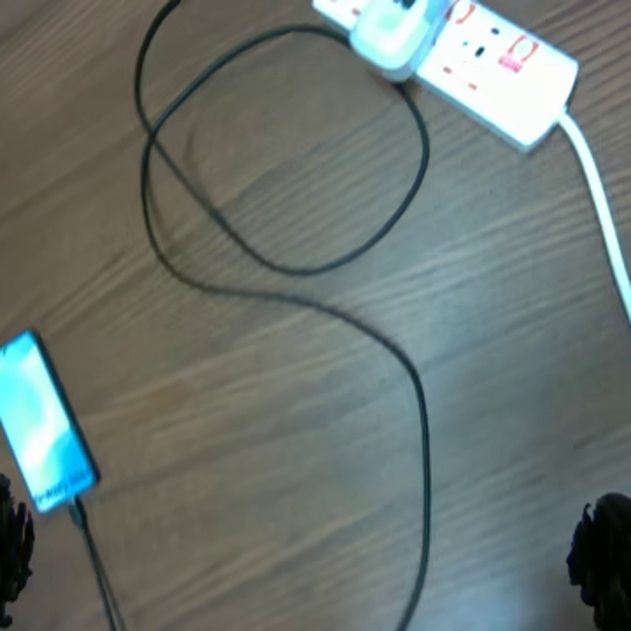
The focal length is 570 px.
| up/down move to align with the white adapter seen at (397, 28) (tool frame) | Up 0.087 m. |
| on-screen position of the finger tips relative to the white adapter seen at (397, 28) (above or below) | Below. |
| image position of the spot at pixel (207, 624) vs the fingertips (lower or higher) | Lower. |
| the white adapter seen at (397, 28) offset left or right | Right 0.053 m. |
